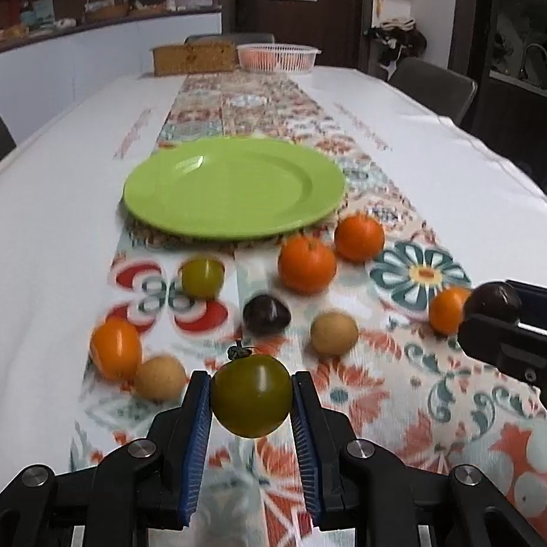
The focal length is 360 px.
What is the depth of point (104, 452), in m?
0.167
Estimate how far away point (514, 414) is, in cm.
17.3
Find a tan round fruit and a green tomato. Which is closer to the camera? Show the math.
Tan round fruit: at (334, 333), depth ≈ 20.1 cm
Green tomato: at (252, 403), depth ≈ 10.3 cm
Depths: 10.3 < 20.1
Closer: green tomato
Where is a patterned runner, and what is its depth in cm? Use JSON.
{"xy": [378, 390], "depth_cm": 19.5}
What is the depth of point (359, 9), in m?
1.816
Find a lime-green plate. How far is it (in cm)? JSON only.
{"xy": [302, 209], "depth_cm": 30.9}
